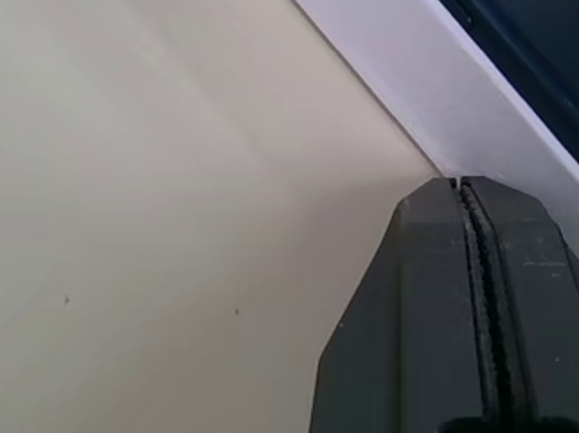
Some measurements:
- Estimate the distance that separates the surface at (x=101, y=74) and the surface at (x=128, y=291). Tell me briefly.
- 1.2in
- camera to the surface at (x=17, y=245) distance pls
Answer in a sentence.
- It's about 3.4in away.
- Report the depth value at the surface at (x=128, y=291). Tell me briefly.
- Close to 3.4in.
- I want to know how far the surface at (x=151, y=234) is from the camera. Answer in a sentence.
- I'd estimate 3.5in.
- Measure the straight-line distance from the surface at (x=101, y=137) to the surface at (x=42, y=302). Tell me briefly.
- Around 0.8in.
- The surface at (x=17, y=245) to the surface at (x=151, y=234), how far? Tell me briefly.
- ~0.6in
